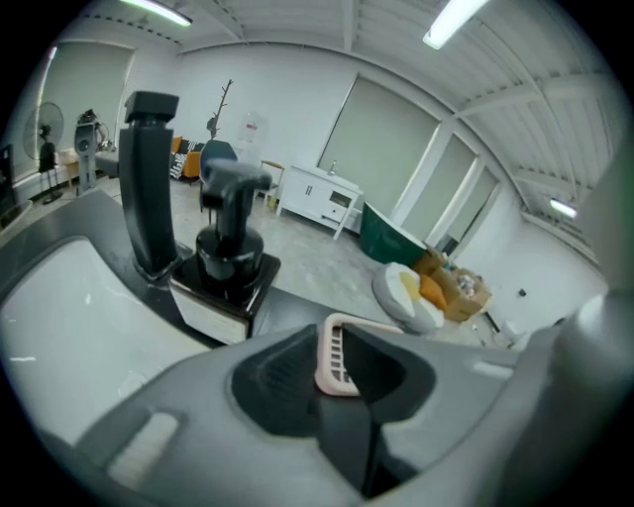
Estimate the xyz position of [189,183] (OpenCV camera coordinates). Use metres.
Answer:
(-2.125, -1.056, 1.788)

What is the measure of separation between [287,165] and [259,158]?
1.732 feet

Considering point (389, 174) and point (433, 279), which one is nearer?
point (433, 279)

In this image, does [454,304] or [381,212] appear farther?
[381,212]

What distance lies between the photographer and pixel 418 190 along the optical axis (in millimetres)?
2166

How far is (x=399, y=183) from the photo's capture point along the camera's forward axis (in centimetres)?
226.4

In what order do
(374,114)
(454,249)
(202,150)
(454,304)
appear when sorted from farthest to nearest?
(454,249)
(374,114)
(454,304)
(202,150)

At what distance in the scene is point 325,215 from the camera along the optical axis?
6.743 ft

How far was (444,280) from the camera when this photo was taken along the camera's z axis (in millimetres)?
1645

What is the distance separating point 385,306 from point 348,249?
99.5 cm

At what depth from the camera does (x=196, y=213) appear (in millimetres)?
1378

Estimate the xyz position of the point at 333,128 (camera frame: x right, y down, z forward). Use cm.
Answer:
(14.7, -188.8, 193.7)

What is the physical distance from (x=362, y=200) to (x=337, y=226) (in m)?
0.777

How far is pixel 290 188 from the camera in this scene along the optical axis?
6.226ft

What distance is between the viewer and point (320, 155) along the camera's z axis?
2153mm

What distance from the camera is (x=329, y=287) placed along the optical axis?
136.1 cm

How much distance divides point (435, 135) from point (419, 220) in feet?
5.022
